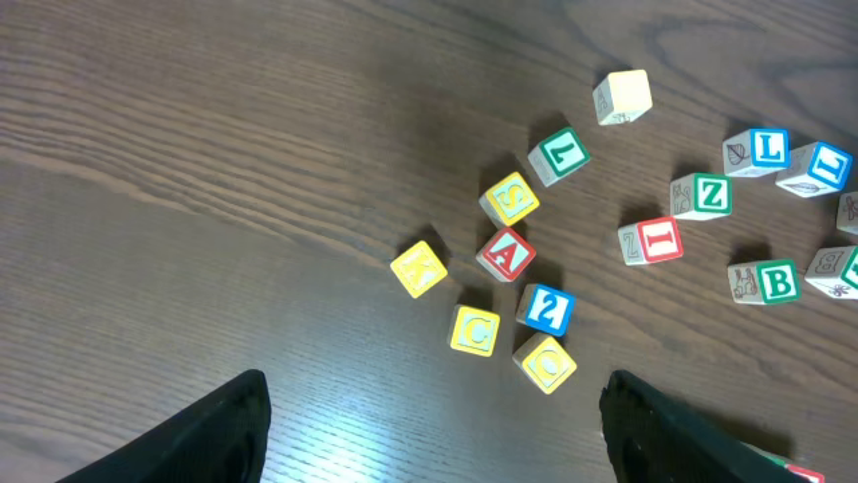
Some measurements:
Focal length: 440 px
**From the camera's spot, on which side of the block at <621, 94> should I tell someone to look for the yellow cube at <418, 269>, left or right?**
Left

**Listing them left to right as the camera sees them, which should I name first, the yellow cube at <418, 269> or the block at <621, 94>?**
The yellow cube

